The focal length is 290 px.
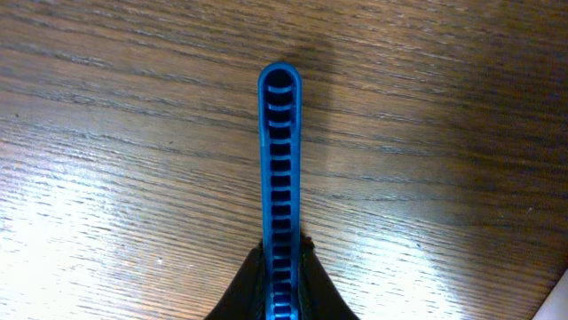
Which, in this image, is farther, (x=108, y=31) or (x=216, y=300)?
(x=216, y=300)

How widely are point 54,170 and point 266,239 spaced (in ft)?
0.229

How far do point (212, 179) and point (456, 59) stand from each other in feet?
0.255

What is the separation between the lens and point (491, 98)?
8.0 cm

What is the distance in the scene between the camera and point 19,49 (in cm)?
7.9

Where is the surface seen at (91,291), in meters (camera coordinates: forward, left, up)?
(0.102, 0.069, -0.047)

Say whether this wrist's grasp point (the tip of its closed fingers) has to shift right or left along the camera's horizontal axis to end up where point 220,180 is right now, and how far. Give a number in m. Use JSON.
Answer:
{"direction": "left", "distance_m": 0.019}

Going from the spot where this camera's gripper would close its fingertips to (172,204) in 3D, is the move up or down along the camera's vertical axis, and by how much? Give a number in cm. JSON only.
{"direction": "up", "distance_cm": 2.0}

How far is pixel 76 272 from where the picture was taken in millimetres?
100

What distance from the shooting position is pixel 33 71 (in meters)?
0.081

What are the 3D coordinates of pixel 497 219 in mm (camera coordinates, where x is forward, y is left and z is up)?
(91, -68, -19)

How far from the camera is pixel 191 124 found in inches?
3.32

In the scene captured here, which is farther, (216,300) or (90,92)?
(216,300)

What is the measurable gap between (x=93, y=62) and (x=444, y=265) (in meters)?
0.125

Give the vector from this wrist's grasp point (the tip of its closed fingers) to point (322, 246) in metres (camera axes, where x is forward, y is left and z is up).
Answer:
(0.000, -0.013, 0.005)

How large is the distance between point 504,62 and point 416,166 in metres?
0.036

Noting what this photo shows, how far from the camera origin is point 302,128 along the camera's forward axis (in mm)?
84

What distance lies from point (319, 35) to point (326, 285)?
64 millimetres

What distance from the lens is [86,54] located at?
79 mm

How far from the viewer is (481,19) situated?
75 millimetres

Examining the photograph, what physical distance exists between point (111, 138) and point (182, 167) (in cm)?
2.3

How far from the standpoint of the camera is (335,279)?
0.325 feet

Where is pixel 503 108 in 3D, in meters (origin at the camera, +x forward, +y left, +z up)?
(0.081, -0.062, 0.015)

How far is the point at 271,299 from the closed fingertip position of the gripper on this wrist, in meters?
0.012
